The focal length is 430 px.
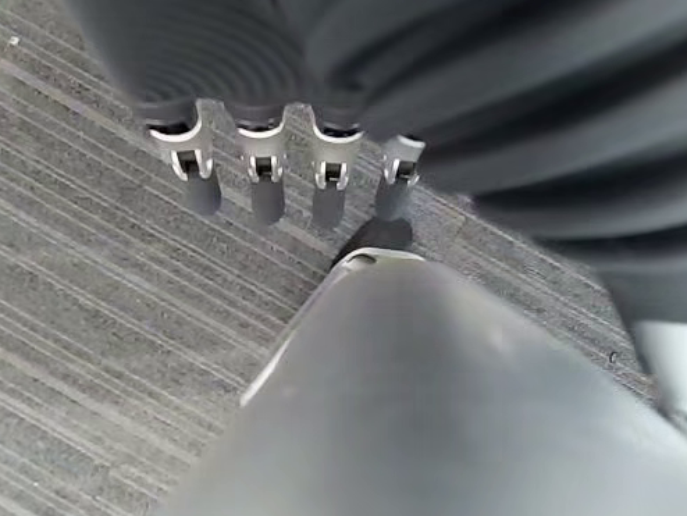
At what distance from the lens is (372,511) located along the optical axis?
86mm

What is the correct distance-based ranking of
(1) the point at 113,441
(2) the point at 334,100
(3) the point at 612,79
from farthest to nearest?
(1) the point at 113,441
(2) the point at 334,100
(3) the point at 612,79

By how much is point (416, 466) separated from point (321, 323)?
88 millimetres

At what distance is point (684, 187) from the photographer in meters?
0.066

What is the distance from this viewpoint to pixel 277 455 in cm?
11.1

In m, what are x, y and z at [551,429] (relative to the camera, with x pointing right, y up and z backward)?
(0.041, -0.034, -0.084)

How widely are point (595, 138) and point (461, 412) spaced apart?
0.057 meters

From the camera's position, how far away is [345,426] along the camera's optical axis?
0.368 feet

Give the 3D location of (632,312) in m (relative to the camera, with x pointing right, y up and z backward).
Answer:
(0.063, -0.012, -0.096)

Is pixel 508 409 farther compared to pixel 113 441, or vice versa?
pixel 113 441

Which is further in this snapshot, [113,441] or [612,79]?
[113,441]

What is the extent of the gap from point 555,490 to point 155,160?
0.562m

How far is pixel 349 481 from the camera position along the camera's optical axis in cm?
9.5

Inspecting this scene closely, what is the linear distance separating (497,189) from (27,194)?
2.044ft

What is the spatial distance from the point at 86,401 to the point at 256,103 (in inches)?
22.56

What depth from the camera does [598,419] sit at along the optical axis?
0.334ft

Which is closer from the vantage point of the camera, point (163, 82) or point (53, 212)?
point (163, 82)

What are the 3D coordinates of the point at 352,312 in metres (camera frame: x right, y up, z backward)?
(0.003, -0.017, -0.135)

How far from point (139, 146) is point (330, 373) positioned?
531mm

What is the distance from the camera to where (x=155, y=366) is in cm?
52.9

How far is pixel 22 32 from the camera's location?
0.546 meters

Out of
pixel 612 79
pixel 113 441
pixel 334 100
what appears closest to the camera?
pixel 612 79

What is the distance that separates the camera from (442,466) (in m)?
0.086
